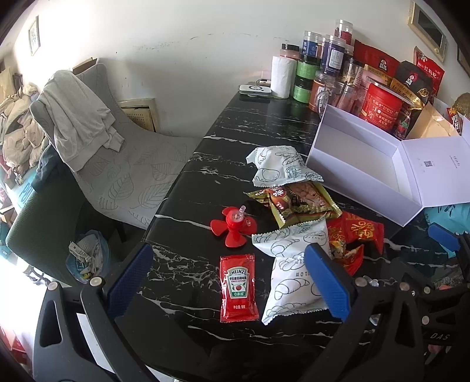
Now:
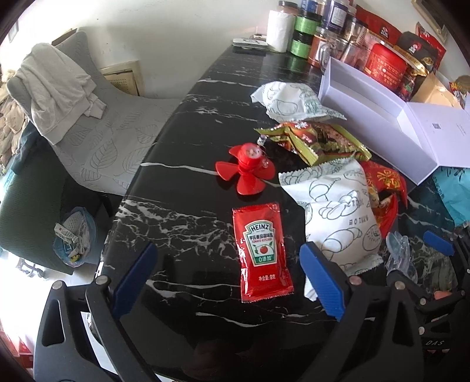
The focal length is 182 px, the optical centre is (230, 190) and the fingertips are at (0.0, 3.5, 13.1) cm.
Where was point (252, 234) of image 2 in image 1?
[231, 276]
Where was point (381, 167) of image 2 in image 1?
[357, 219]
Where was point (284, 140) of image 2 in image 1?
[267, 202]
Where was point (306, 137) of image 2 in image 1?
[280, 205]
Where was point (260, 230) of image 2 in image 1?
[237, 274]
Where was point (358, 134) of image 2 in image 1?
[342, 188]
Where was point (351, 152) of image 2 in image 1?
[322, 212]
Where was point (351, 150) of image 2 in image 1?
[322, 210]
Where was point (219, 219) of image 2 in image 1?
[210, 263]
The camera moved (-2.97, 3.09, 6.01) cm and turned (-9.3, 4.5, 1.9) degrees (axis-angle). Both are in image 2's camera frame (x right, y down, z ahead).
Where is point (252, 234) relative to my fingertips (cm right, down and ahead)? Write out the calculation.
Match in image 1: (231, 276)
Lens distortion: small
Without the rotation = (231, 276) rotated by (9.3, -4.5, -1.9) degrees = (219, 242)
Parallax in x = 219 − 252 = -33 px
Pixels from centre = 219 − 230 = -11 px
Depth = (focal length × move right − pixels from centre × move ahead) / parallax = (182 × (-2.97) − (-11) × 6.01) / (-33) = (-540.54 − (-66.11)) / (-33) = -474.43 / (-33) = 14.4 cm
Right of the camera = (x − centre x) × depth / focal length = (252 − 230) × 14.4 / 182 = 1.7 cm
Down from the camera = (y − centre y) × depth / focal length = (234 − 190) × 14.4 / 182 = 3.5 cm
Offset = (right, down, depth) − fingertips = (1.7, 3.5, 14.4) − (0.0, 3.5, 13.1) = (1.7, 0.0, 1.3) cm
Between the fingers? maybe
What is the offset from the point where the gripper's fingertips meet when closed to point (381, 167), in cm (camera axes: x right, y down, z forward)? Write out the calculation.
Match in image 1: (357, 219)
Lens distortion: too large to triangulate
Depth by eye ≈ 15.6 cm
Right of the camera ≈ 17.7 cm
Down from the camera ≈ -2.6 cm
Offset = (right, down, depth) − fingertips = (17.7, -2.6, 15.6) − (0.0, 3.5, 13.1) = (17.7, -6.1, 2.5) cm
Between the fingers? no
